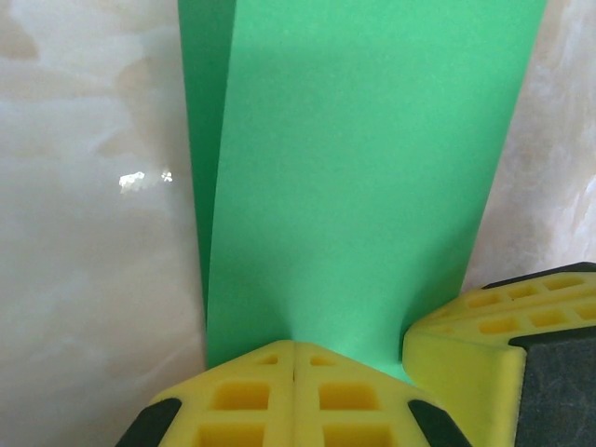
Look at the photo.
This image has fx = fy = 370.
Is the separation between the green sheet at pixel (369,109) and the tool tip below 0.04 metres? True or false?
false
